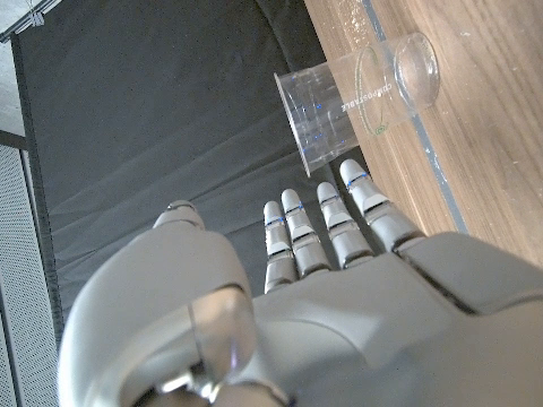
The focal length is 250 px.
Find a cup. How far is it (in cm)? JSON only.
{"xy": [369, 89], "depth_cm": 20.0}
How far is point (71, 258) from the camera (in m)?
0.670
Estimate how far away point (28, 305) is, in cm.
112.8
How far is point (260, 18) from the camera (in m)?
0.616
